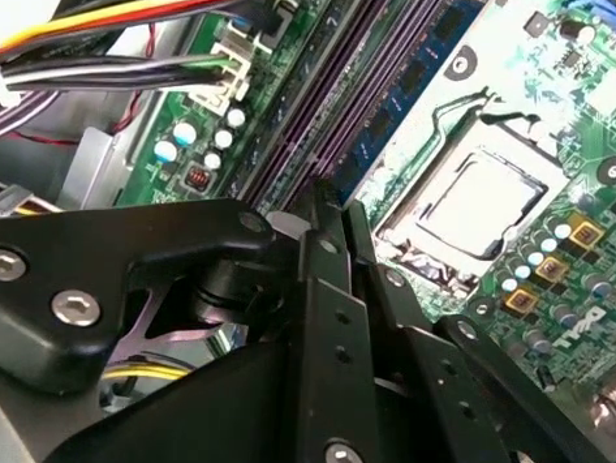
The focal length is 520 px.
| real distance the CPU socket at (x=487, y=206) to point (x=340, y=244) (cm) | 9.1 |
| camera-to-CPU socket at (x=487, y=206) distance (cm) | 19.6 |
| excess range of point (x=57, y=25) relative to point (x=123, y=350) (cm) | 2.5 |
| point (x=581, y=264) distance to camera (cm) | 21.7 |
| 3D distance between point (x=124, y=226) and point (x=310, y=295) (cm) | 3.6 |
